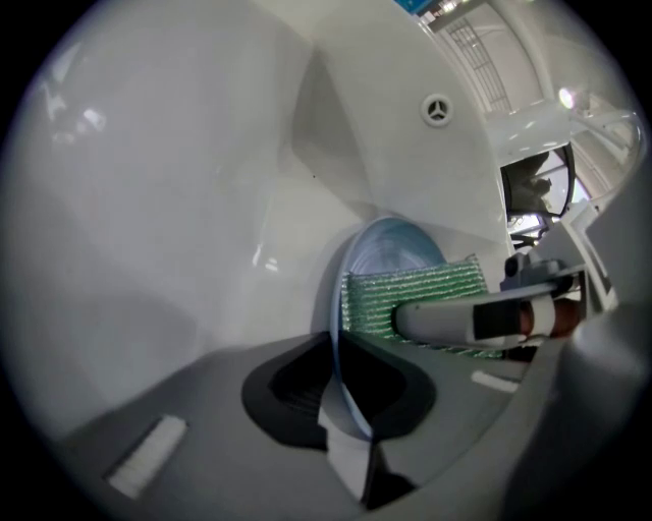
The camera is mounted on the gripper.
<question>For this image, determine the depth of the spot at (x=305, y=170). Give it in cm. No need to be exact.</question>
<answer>11</answer>
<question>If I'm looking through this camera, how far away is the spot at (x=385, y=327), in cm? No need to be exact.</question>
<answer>10</answer>
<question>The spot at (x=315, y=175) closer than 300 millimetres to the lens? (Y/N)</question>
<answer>Y.</answer>
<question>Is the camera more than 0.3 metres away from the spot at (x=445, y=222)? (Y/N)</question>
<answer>N.</answer>
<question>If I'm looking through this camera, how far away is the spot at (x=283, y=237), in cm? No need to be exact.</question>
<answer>10</answer>
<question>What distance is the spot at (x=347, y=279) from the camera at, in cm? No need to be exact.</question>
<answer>13</answer>
